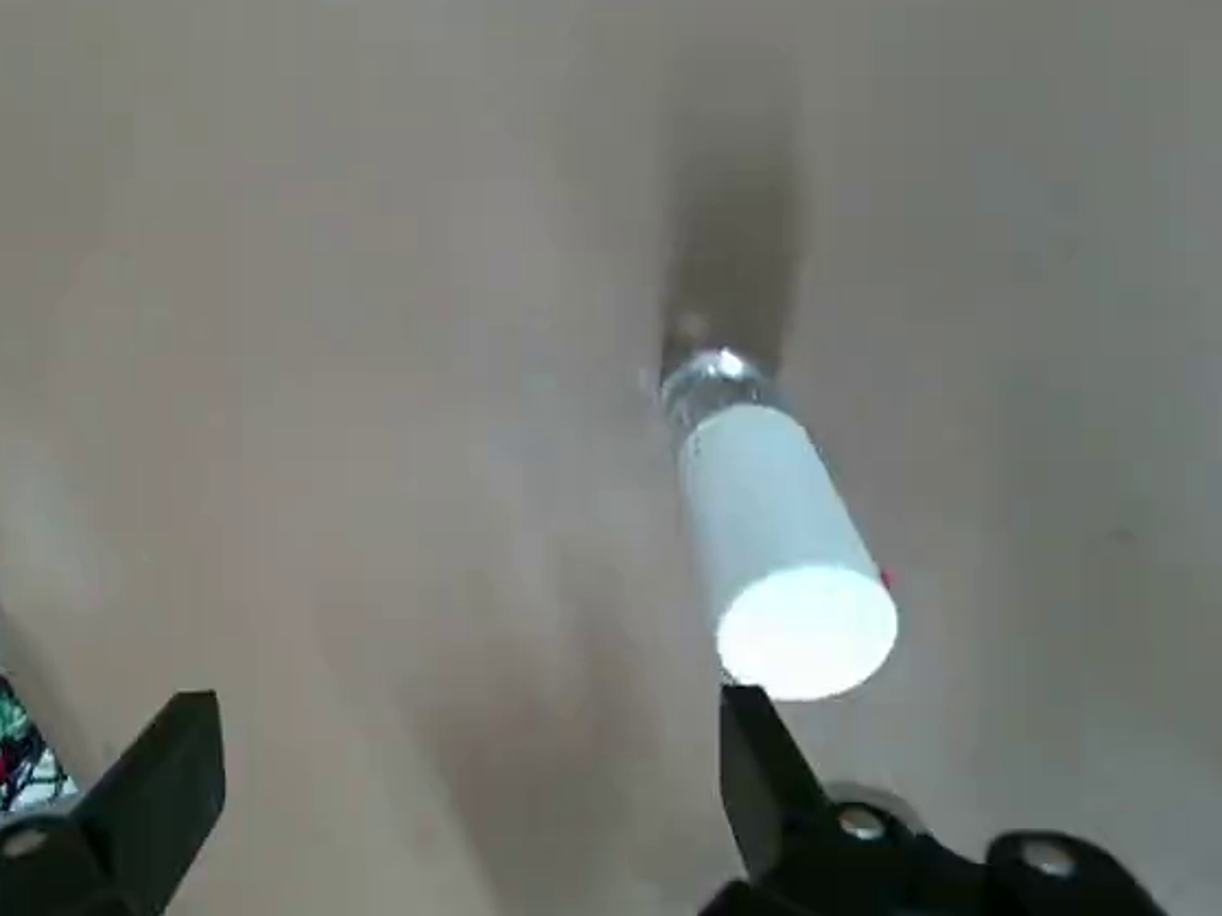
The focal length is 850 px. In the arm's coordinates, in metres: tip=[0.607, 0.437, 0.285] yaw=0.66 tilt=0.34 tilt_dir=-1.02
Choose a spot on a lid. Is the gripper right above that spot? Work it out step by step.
Lid: pixel (779, 547)
Going straight down, the gripper lands at: (529, 256)
Offset right in the picture ≈ 0.086 m
Offset up in the picture ≈ -0.046 m
Picture right, in the arm's axes = (cos(yaw), sin(yaw)) = (cos(0.66), sin(0.66)) = (0.790, 0.613)
Picture up, in the arm's axes = (-sin(yaw), cos(yaw)) = (-0.613, 0.790)
Move = offset right × picture right + offset up × picture up = 0.086 × (0.790, 0.613) + (-0.046) × (-0.613, 0.790) = (0.096, 0.016) m
Target = tip + move = (0.607, 0.437) + (0.096, 0.016) = (0.703, 0.453) m
Distance to move = √(0.096² + 0.016²) = 0.097 m
Lined up (within 0.02 m)? 0.097 ≥ 0.02, so no
